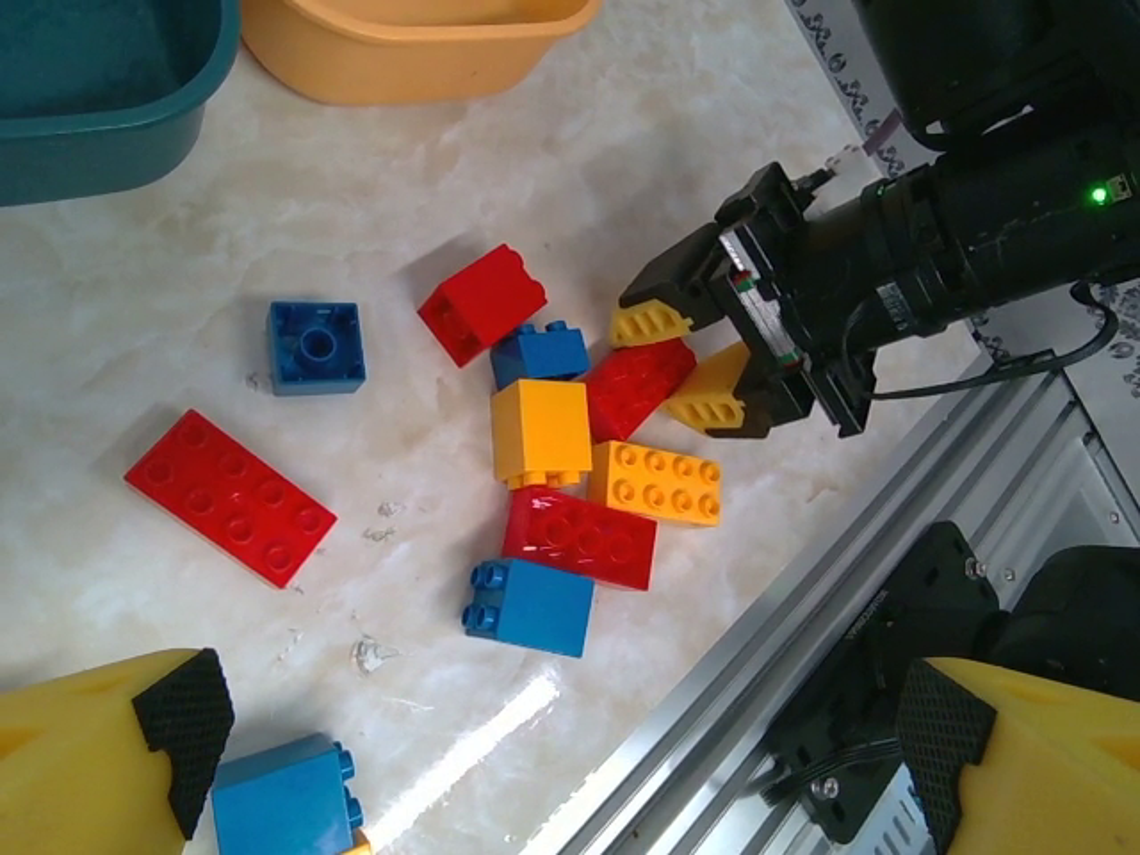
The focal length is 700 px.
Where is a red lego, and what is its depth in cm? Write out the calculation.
Pixel: (196, 472)
Opposite edges: (158, 443), (307, 556)
Apparent span = sqrt((307 - 158)^2 + (556 - 443)^2) = 187 px
Real span: about 6.2 cm
Distance = focal length * real span / apparent span = 700 * 6.2 / 187 = 23.2 cm
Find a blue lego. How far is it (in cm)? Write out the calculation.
Pixel: (528, 604)
Opposite edges: (474, 593), (588, 616)
Apparent span = sqrt((588 - 474)^2 + (616 - 593)^2) = 116 px
Real span: about 4.6 cm
Distance = focal length * real span / apparent span = 700 * 4.6 / 116 = 27.8 cm
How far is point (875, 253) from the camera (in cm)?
24.1
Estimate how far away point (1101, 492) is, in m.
0.541
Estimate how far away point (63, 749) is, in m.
0.065
